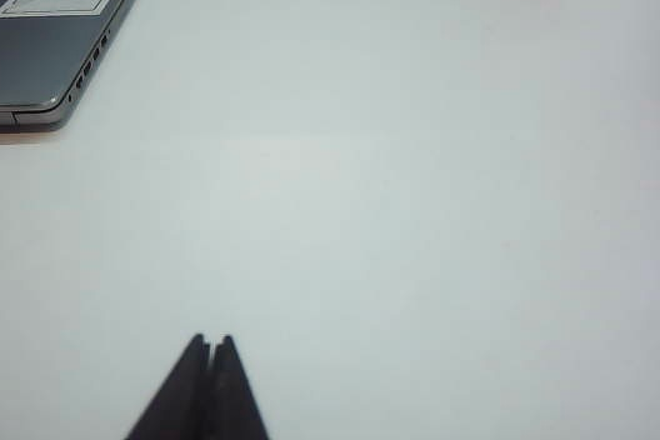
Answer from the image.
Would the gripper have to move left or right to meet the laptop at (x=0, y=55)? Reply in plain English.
Relative to the gripper, the laptop at (x=0, y=55) is on the left.
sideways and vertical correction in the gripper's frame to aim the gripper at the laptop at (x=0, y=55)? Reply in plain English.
The sideways and vertical offset from the gripper's axis to the laptop at (x=0, y=55) is 186 mm left and 80 mm down.
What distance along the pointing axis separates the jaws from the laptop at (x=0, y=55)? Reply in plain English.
For the fingertips to be even with the laptop at (x=0, y=55), the arm must advance 309 mm.
